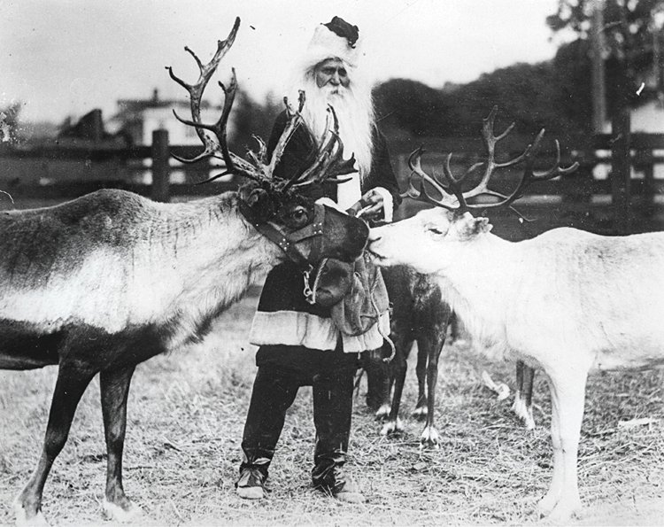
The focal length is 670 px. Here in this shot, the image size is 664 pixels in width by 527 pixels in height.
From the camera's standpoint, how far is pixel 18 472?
5141 mm

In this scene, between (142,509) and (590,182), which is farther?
(590,182)

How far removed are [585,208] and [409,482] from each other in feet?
11.6

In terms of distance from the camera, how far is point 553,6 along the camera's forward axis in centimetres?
630

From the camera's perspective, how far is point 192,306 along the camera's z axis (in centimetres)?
449

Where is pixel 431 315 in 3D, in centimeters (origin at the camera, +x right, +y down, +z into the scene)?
(89, 47, 596)

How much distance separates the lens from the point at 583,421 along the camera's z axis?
5.97m

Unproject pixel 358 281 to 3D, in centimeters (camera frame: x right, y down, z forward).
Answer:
(18, 12, 467)

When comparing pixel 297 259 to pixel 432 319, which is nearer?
pixel 297 259

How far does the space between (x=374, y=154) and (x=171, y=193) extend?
101 inches

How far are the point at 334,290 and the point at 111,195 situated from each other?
5.39ft

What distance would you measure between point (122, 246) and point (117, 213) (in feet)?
0.88

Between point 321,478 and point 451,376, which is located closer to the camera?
point 321,478

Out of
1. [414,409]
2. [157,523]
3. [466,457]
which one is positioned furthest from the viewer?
[414,409]

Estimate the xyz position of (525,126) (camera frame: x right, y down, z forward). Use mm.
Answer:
(2060, -1461, 7098)

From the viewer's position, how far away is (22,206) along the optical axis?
6340mm

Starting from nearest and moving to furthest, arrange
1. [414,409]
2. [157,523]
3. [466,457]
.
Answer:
[157,523] < [466,457] < [414,409]

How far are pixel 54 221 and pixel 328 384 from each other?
85.0 inches

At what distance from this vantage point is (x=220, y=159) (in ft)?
14.9

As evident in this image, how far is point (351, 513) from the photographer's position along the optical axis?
4.52m

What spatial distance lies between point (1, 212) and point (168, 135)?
2314 mm

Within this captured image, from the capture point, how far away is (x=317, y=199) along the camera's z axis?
4.87m

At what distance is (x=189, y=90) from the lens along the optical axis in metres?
4.31
